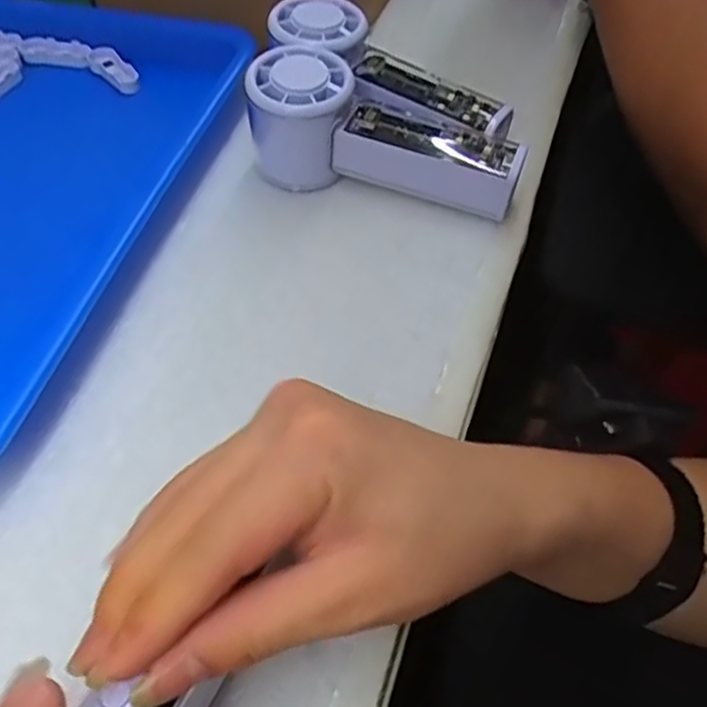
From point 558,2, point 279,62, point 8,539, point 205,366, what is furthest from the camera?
point 558,2

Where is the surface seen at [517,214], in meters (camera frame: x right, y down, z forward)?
(0.092, -0.078, 0.380)

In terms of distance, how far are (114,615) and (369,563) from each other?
0.074m

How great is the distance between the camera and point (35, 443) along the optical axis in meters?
0.300

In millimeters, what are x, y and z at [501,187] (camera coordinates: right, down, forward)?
(77, -86, 352)

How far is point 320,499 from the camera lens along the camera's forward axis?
7.54 inches

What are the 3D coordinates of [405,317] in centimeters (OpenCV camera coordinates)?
(2.6, -1.8, 33.6)

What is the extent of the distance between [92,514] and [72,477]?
2.1 centimetres

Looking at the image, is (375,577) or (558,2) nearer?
(375,577)

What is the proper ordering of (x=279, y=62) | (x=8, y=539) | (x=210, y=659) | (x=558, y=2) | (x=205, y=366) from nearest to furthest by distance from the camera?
(x=210, y=659), (x=8, y=539), (x=205, y=366), (x=279, y=62), (x=558, y=2)

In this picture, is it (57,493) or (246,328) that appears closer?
(57,493)

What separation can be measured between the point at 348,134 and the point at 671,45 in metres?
0.226

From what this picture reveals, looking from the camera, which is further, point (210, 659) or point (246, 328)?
point (246, 328)

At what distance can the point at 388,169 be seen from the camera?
14.71 inches

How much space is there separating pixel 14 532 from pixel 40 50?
0.350 m

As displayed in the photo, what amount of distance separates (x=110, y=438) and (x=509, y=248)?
0.222 m

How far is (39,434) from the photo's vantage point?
0.303m

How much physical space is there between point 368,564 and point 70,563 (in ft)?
0.444

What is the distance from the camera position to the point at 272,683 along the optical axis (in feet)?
0.780

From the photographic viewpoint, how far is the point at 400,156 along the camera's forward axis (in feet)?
1.192

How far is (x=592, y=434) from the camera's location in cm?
32.2

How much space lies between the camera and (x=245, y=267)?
14.09 inches

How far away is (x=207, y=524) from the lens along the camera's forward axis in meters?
0.192
